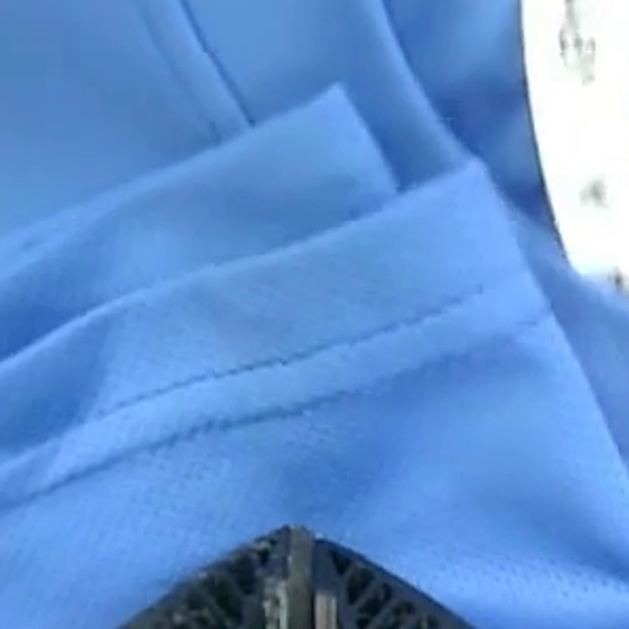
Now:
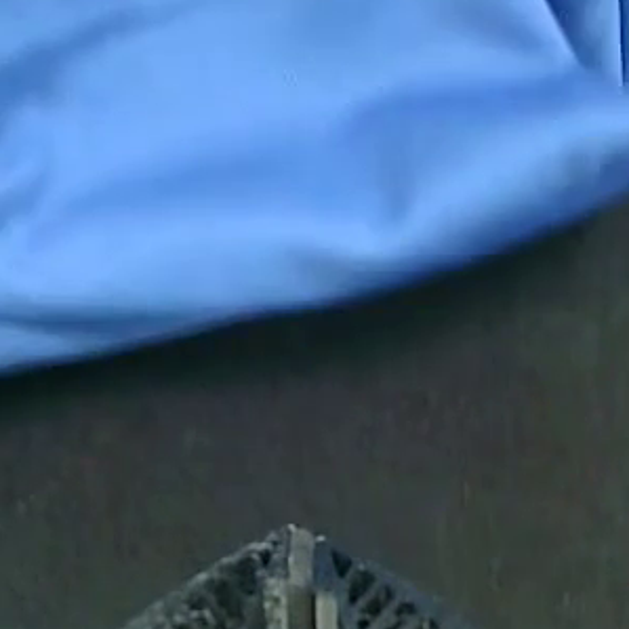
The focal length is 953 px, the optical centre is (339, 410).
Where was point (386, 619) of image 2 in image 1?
on the gripper
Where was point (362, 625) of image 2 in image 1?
on the gripper
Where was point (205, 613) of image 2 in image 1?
on the gripper
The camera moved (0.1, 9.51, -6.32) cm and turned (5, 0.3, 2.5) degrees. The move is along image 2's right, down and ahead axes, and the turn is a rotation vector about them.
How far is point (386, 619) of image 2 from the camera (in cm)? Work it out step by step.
Match in image 1: it moves with the camera, so can't triangulate
Depth ≈ 10.9 cm
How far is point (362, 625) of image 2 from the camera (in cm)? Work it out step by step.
Match in image 1: it moves with the camera, so can't triangulate
Depth ≈ 11.0 cm
